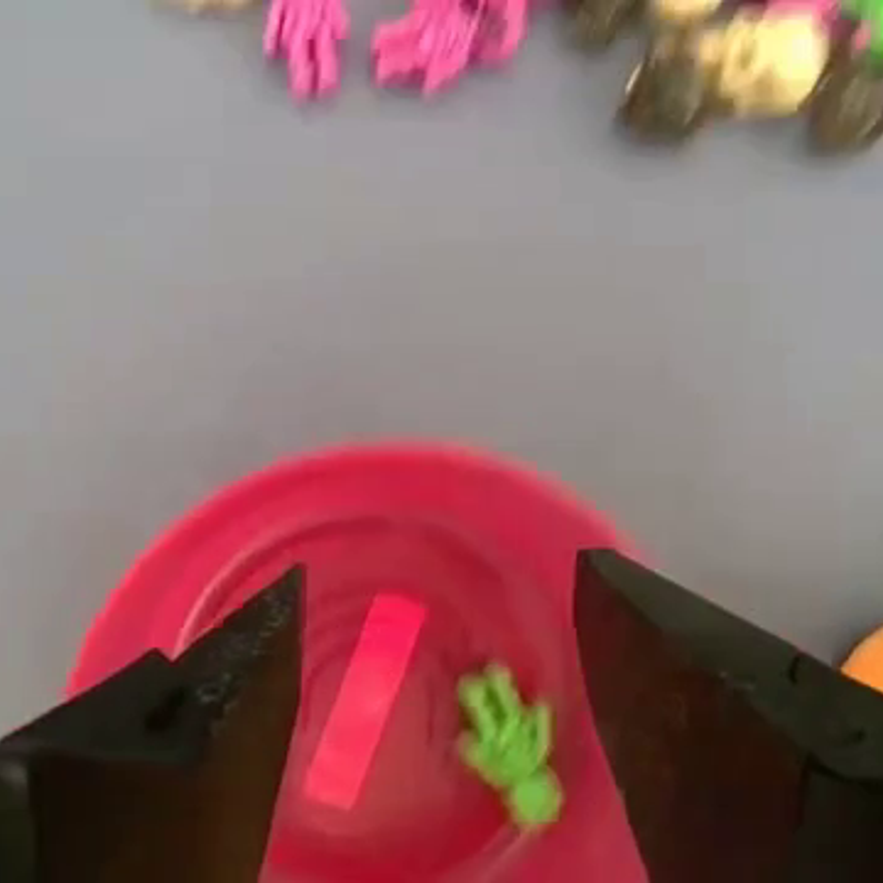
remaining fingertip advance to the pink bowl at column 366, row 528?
6.2 centimetres
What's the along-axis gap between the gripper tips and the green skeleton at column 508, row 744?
4.3 centimetres
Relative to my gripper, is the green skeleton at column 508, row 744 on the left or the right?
right
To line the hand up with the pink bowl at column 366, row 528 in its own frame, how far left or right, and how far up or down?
left: 0.6 centimetres, down: 2.1 centimetres
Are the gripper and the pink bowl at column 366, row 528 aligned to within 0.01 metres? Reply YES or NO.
NO
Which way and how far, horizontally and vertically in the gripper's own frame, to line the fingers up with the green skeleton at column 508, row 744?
right: 2.4 centimetres, down: 6.3 centimetres
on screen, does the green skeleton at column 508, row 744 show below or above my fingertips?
below
